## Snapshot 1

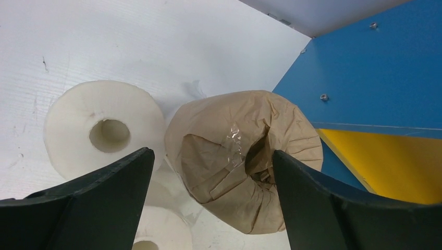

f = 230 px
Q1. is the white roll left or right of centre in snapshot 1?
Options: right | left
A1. left

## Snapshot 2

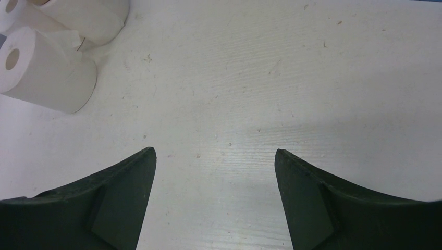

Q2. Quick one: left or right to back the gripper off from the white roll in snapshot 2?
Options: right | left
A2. right

